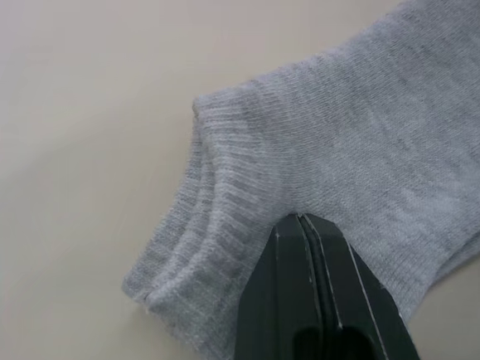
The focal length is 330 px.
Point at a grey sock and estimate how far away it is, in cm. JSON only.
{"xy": [393, 136], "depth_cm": 10.3}
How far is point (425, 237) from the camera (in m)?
0.093
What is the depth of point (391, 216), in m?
0.096
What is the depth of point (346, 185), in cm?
9.9
